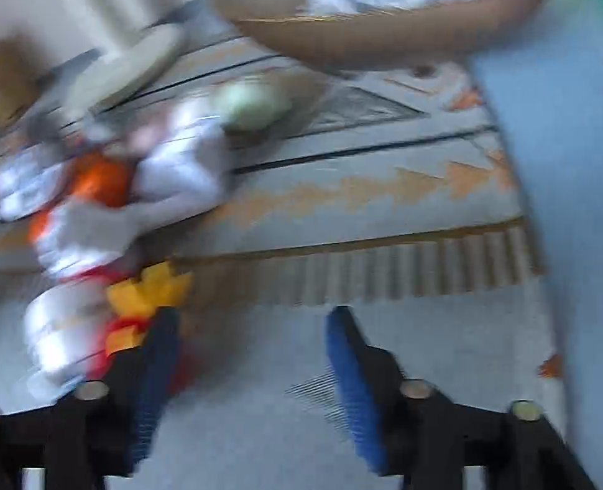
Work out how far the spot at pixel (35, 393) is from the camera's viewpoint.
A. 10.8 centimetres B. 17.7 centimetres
B

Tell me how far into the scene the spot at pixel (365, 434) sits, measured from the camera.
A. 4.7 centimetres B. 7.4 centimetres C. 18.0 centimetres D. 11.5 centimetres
B

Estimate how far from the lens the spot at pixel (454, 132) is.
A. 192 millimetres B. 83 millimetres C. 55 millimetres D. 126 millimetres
A

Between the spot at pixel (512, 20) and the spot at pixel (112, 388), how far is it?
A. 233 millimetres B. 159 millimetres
A

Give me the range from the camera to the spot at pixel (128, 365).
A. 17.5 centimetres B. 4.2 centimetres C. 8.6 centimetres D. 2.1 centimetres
C

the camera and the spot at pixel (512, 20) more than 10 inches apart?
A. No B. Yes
A

